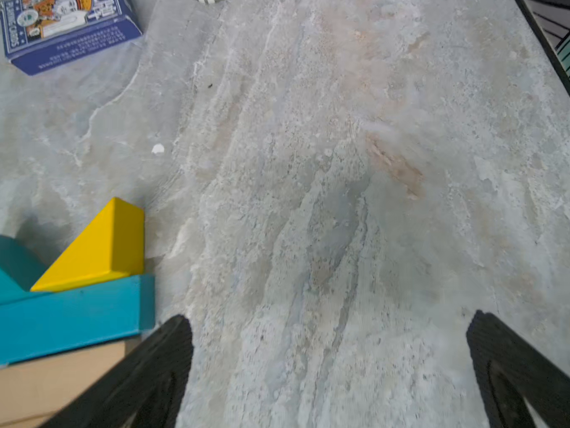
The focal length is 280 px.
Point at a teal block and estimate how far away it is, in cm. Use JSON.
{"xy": [53, 323], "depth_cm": 15.5}
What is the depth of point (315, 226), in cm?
19.2
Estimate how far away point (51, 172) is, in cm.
20.1
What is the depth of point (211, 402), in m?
0.156
